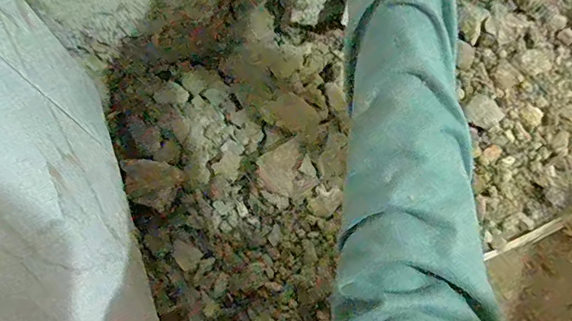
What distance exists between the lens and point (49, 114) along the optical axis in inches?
14.48

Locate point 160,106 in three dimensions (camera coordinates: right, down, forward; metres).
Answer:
(-0.178, -0.077, 0.621)

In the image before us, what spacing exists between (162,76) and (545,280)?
591 millimetres

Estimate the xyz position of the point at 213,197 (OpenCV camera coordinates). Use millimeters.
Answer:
(-99, 50, 601)

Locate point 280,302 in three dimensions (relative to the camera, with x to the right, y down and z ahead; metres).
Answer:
(-0.007, 0.178, 0.549)

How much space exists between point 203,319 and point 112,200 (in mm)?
188

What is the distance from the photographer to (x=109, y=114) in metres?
0.602

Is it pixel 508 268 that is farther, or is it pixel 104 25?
pixel 508 268

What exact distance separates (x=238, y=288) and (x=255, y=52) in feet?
1.059

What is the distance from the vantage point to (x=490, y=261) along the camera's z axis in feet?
1.926

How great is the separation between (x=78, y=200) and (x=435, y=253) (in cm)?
28.7

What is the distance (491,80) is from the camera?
2.084ft

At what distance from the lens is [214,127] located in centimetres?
61.8

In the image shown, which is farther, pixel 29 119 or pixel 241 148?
pixel 241 148

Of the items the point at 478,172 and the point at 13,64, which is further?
the point at 478,172

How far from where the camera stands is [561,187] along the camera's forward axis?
23.76 inches

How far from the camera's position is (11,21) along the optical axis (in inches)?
13.82

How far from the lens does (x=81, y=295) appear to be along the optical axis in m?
0.313

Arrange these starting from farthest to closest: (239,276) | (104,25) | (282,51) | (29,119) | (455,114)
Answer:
1. (282,51)
2. (239,276)
3. (104,25)
4. (29,119)
5. (455,114)

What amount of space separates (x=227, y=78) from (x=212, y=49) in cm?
4.7

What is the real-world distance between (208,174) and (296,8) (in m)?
0.254

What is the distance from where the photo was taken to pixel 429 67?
250 millimetres

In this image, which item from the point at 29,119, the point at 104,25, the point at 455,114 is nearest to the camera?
the point at 455,114
